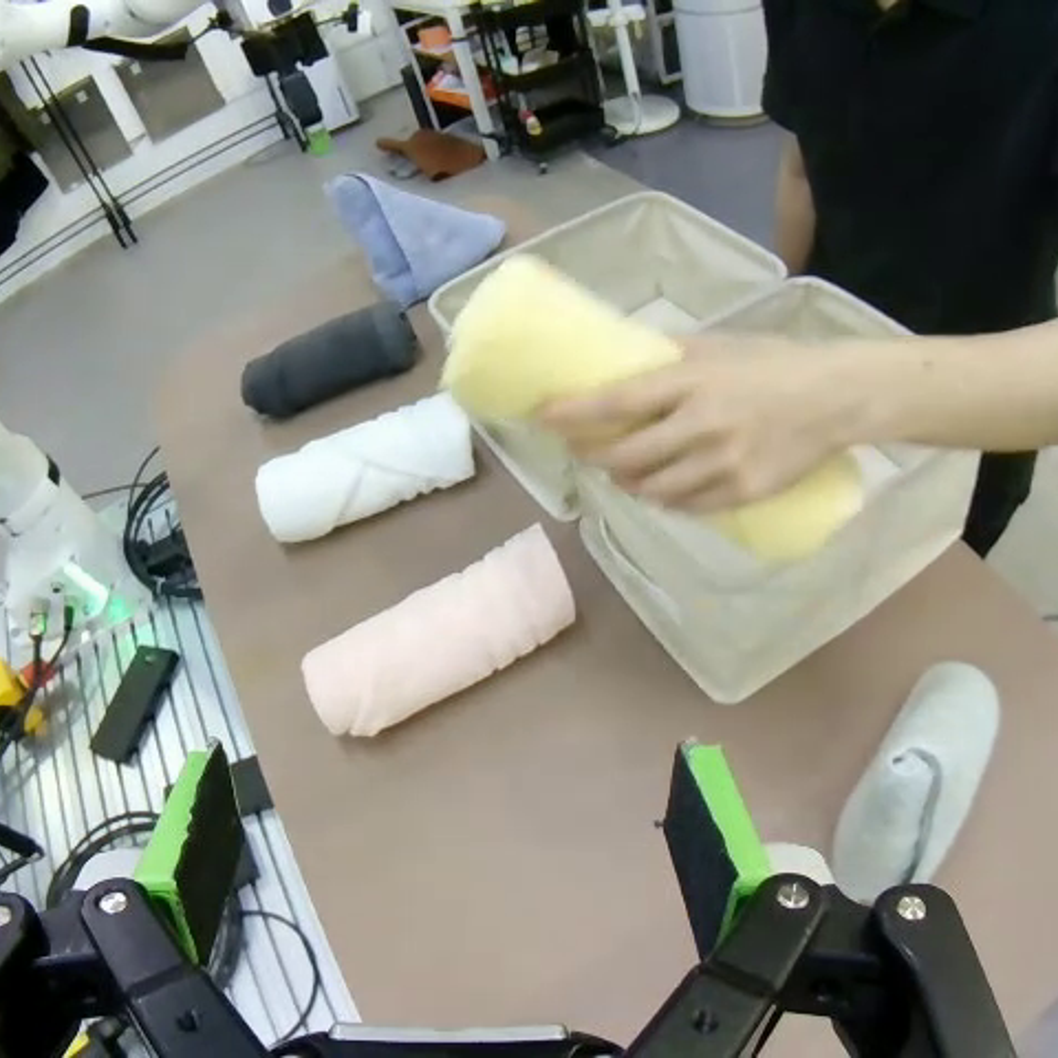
When swapping the white roll at x=349, y=474 and the yellow roll at x=554, y=329, which object travels toward the left of the frame: the yellow roll at x=554, y=329 or the white roll at x=349, y=474? The yellow roll
If a sensor reports each object's distance from the lens in meters, which reading would be lower, the yellow roll at x=554, y=329 or the white roll at x=349, y=474? The yellow roll
If the image were rotated 180 degrees, which side of the white roll at x=349, y=474 would the yellow roll at x=554, y=329 be on, right or left? Left
For the yellow roll at x=554, y=329 and the white roll at x=349, y=474 to be equally far from the camera by moving only the yellow roll at x=554, y=329, should the yellow roll at x=554, y=329 go away from the camera or toward the camera? Away from the camera
Which side edge, left or right, would the black shirt at x=959, y=126 leave the frame through if it took the longest horizontal path out? Left
